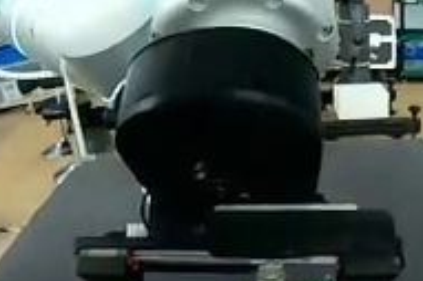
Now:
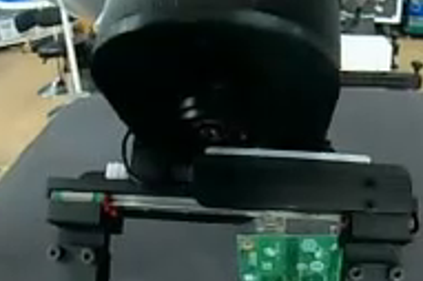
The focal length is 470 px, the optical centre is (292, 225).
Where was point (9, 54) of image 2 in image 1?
[13, 115]
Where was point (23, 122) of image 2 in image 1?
[30, 184]
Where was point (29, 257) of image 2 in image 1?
out of view
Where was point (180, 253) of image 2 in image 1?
out of view
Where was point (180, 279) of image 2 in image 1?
out of view
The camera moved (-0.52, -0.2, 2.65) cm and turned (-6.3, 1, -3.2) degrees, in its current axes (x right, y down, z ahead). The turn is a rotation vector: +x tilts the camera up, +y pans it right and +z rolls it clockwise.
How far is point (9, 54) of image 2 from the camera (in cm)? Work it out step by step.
Same point in image 1: (13, 115)
Lens distortion: too large to triangulate
Estimated depth ≈ 380.5 cm
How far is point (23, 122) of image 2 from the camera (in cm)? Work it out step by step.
Same point in image 1: (30, 184)
Lens distortion: too large to triangulate
Estimated depth ≈ 248.0 cm
